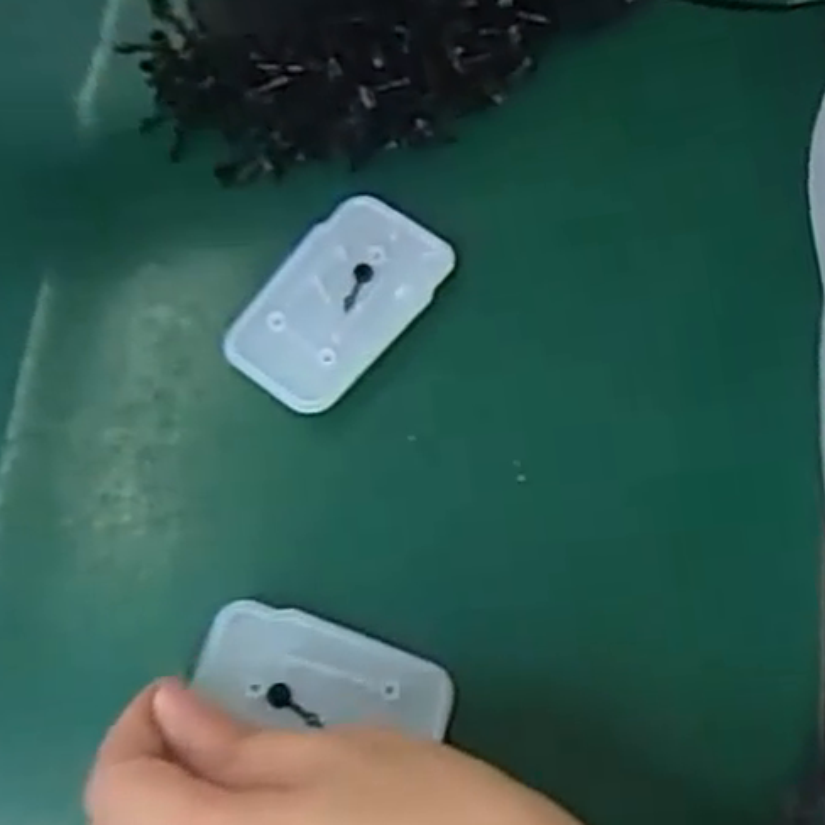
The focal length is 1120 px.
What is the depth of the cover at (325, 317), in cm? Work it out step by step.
Edges: (413, 219), (268, 393)
Physical size: about 7.0 cm
Apparent size = sqrt((413 - 268)^2 + (393 - 219)^2) = 226 px
Depth = focal length * physical size / apparent size = 1120 * 7.0 / 226 = 34.7 cm
